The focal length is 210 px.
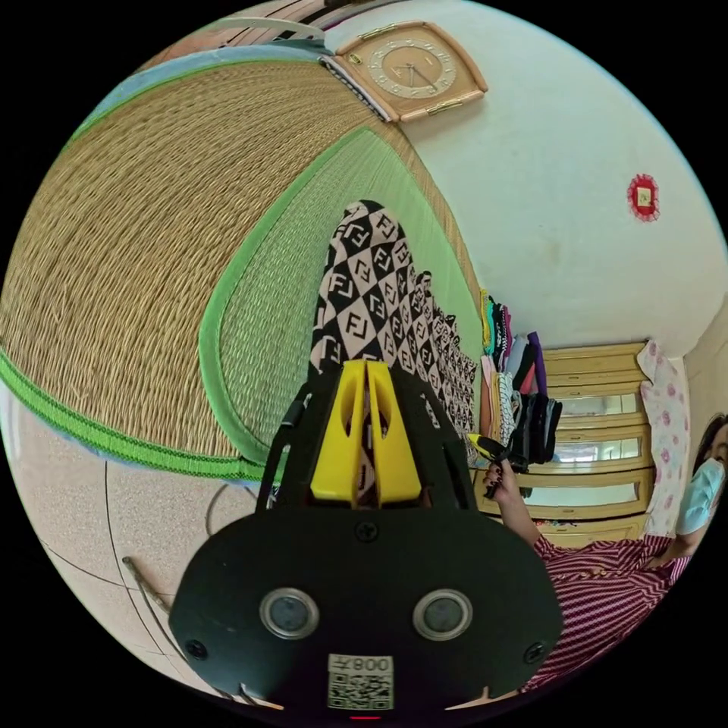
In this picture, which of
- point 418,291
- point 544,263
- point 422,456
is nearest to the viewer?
point 422,456

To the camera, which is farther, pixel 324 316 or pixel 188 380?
pixel 324 316

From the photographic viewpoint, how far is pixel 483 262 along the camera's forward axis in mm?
1030

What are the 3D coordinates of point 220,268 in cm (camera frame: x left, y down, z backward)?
(11.9, -8.1, -13.6)

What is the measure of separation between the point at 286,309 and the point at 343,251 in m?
0.09

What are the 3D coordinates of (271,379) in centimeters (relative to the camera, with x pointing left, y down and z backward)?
(8.0, 0.8, -16.4)

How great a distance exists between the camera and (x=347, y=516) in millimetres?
50

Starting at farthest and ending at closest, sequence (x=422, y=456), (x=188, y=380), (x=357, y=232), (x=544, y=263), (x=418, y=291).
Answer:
1. (x=544, y=263)
2. (x=418, y=291)
3. (x=357, y=232)
4. (x=188, y=380)
5. (x=422, y=456)

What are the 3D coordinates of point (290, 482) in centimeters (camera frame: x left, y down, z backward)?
(2.6, 3.8, -6.2)

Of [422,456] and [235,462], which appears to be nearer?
[422,456]

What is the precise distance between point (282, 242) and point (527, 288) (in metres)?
1.47

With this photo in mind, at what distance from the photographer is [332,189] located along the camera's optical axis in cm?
24.1

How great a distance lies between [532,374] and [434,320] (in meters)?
1.33

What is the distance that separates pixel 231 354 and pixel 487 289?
57.79 inches

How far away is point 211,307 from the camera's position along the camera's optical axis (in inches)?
5.03

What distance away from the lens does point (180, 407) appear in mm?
107

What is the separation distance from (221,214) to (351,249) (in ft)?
0.47

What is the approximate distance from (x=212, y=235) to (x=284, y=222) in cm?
8.1

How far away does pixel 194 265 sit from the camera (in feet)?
0.39

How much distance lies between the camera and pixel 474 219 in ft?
2.65

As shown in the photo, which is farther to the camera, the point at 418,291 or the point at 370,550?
the point at 418,291

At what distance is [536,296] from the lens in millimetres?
1102

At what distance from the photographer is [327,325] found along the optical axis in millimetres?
194
